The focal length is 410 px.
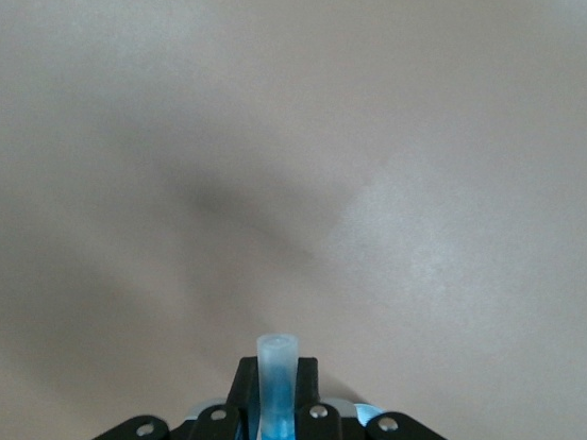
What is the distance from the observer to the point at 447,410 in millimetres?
349

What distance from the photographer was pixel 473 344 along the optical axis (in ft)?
1.134

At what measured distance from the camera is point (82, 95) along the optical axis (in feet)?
1.210

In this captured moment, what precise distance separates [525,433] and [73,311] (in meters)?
0.416

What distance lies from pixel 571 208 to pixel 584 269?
0.172 ft

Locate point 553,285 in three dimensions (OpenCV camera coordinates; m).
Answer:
(0.220, 0.055, 0.338)

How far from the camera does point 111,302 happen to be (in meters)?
0.373

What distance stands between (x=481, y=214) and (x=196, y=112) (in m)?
0.259

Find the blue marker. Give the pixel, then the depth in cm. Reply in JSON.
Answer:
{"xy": [275, 419], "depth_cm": 14.5}

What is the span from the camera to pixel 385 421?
4.27 inches

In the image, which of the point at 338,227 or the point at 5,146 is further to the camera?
the point at 5,146

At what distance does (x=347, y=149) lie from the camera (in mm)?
350

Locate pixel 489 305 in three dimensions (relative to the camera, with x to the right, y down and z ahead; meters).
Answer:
(0.168, 0.073, 0.344)

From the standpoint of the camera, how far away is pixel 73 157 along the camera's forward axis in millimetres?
371

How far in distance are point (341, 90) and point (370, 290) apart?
0.564 ft

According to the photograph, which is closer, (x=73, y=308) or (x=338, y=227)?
(x=338, y=227)

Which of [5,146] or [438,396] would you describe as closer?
[438,396]

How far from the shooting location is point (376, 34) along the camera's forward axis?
0.345 meters
